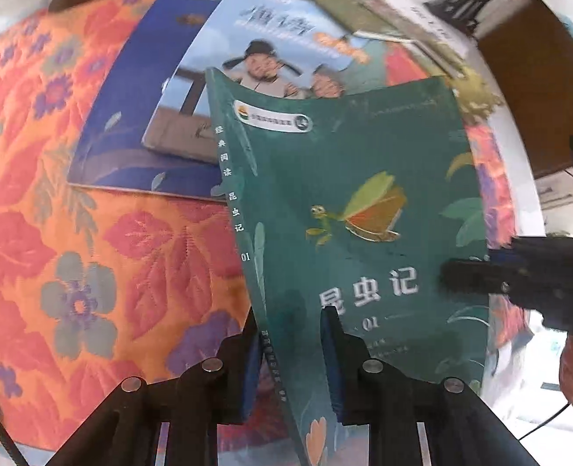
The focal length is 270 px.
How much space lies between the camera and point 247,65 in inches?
6.56

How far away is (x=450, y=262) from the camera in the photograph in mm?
130

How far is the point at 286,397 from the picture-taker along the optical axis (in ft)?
0.33

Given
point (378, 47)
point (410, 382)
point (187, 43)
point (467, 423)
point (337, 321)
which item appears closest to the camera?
point (467, 423)

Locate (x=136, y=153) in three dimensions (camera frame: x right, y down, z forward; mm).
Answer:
(-91, -49, 143)

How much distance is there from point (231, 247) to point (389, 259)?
0.09 meters

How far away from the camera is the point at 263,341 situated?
10.0 cm

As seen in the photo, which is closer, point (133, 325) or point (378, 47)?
point (133, 325)

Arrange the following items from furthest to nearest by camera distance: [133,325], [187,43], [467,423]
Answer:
[187,43]
[133,325]
[467,423]

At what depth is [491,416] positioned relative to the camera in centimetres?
4.4

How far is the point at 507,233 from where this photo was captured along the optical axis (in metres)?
0.24

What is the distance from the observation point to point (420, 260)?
5.68 inches

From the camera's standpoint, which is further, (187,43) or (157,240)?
(187,43)

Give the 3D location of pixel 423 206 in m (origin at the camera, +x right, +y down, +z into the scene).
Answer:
(0.082, -0.017, 0.147)

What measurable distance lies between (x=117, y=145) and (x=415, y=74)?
0.30 metres

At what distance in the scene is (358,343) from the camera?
0.09 m

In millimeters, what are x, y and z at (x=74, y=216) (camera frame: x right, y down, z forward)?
(-129, -11, 127)

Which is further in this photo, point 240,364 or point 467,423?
point 240,364

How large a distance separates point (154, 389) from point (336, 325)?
0.236ft

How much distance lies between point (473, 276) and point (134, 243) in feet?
0.62

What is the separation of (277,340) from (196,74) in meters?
0.17

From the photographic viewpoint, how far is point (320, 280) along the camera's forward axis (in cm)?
13.7
